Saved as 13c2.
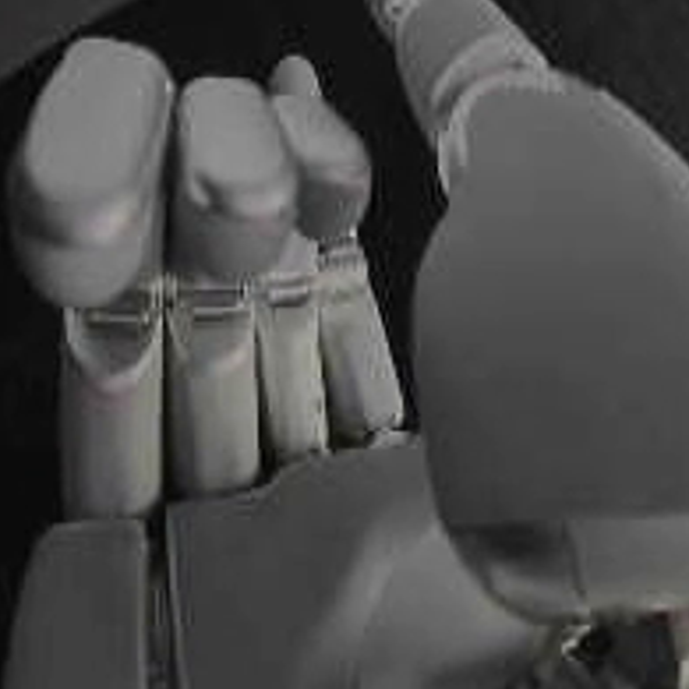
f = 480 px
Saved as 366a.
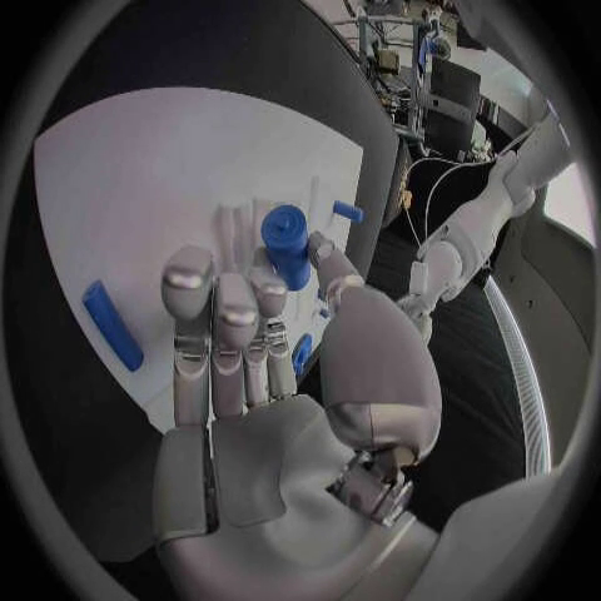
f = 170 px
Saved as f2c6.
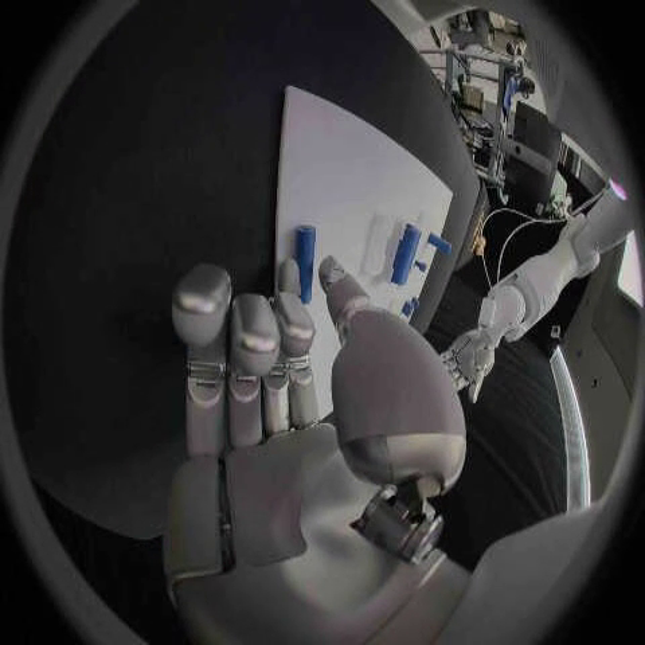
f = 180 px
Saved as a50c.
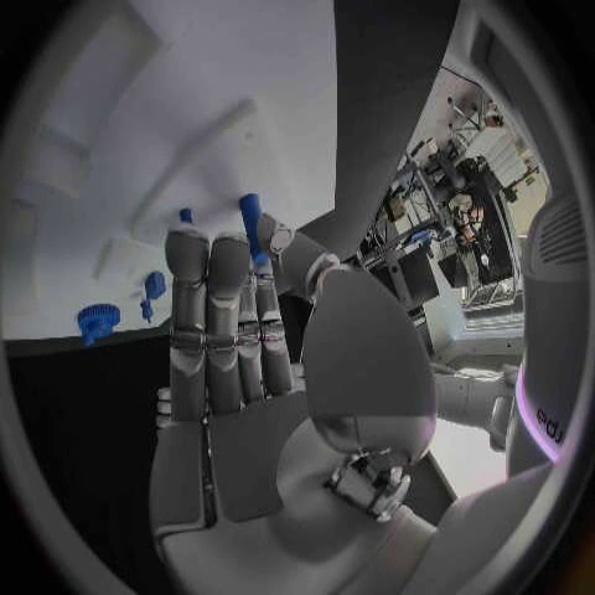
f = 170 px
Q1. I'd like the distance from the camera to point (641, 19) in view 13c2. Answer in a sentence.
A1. Point (641, 19) in view 13c2 is at a depth of 113.1 cm.

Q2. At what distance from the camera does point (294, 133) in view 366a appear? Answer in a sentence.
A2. Seen from the camera, point (294, 133) in view 366a lies at a depth of 13.4 cm.

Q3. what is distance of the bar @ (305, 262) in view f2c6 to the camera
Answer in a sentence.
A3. From where the picture was taken, the bar @ (305, 262) in view f2c6 is about 13.0 cm away.

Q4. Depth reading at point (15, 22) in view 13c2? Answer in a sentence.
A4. Measured from the camera, point (15, 22) in view 13c2 is 21.3 cm away.

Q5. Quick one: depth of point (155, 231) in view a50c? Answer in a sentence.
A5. The photo places point (155, 231) in view a50c at a depth of 10.0 cm.

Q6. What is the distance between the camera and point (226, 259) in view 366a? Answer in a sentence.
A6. From the lens, point (226, 259) in view 366a is about 13.2 cm away.

